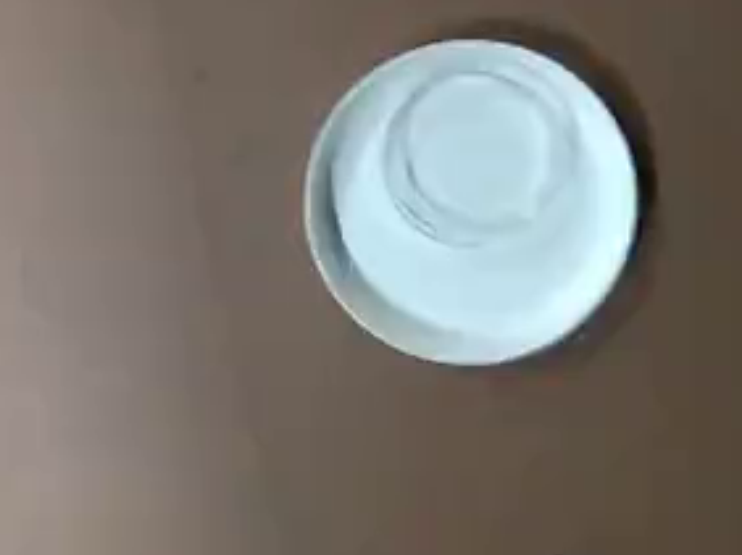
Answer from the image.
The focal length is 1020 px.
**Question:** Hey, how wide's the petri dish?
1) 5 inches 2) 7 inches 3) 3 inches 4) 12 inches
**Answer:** 2) 7 inches

